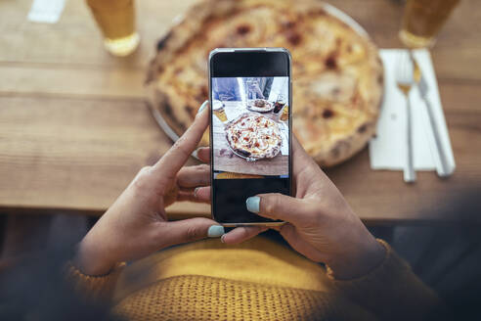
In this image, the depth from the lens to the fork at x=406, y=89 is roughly 64.3 cm.
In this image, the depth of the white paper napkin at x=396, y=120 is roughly 63.3 cm.
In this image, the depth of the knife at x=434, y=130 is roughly 62.0 cm.
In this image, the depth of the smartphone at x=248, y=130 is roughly 45.9 cm.
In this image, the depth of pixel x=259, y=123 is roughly 46.4 cm.
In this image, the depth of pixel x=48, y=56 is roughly 67.4 cm.
